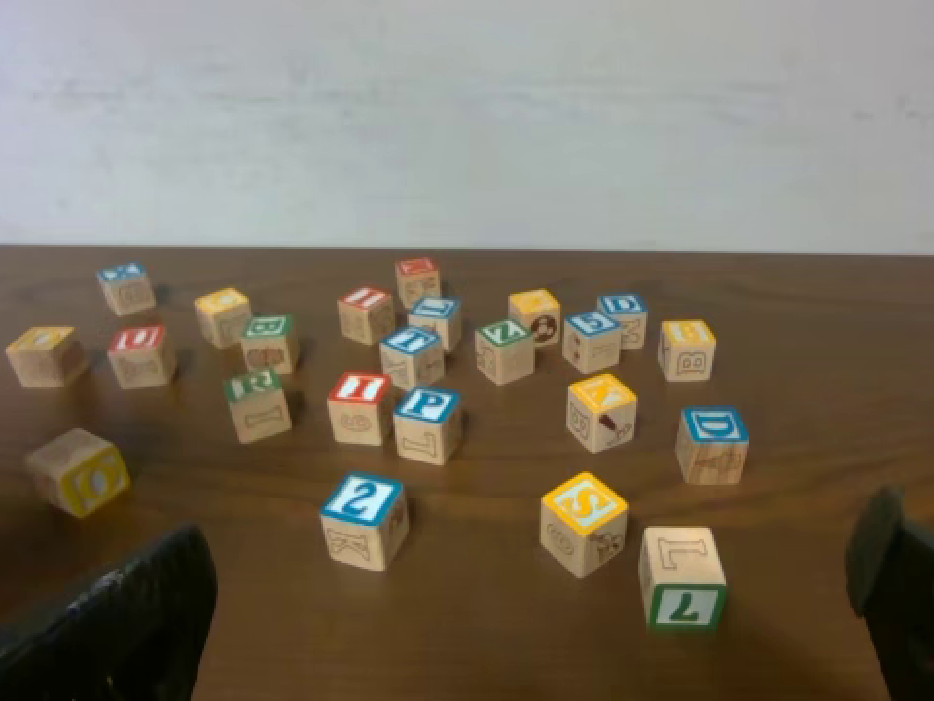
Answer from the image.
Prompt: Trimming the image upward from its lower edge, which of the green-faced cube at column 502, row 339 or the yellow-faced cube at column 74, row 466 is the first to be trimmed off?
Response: The yellow-faced cube

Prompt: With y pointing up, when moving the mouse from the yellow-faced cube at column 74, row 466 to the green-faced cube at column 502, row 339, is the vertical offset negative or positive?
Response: Positive

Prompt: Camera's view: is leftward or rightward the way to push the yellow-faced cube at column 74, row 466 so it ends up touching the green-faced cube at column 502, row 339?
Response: Rightward

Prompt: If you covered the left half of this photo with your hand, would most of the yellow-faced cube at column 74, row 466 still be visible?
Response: No

